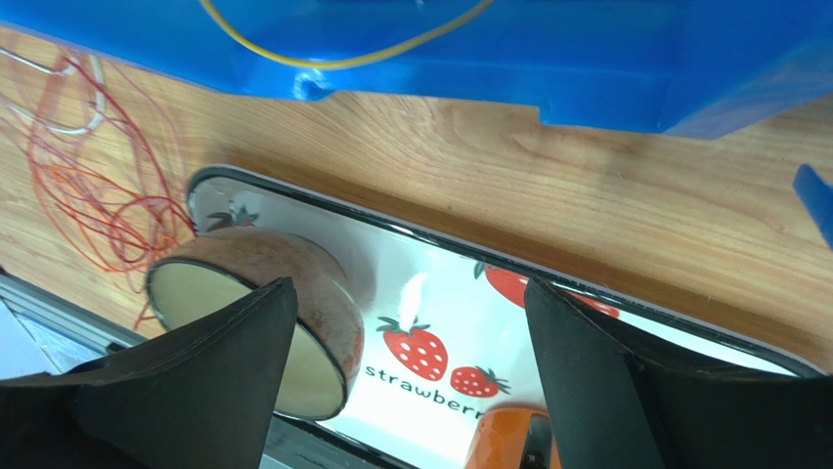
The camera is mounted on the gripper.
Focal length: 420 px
Input: Tell me if the blue bin near (583, 46) is on the left or right side of the fingertips as seen in the image.
Output: right
Input: Along the horizontal axis, is the strawberry-print tray near (450, 368) right of the end effector? Write 1 for yes and 0 for no.
Output: 1
Input: From where the camera sits, is the strawberry-print tray near (450, 368) farther or closer than the blue bin near (583, 46)?
Output: farther
Input: Considering only the image's vertical axis, to reach the strawberry-print tray near (450, 368), which way does the blue bin near (583, 46) need to move?
Output: down
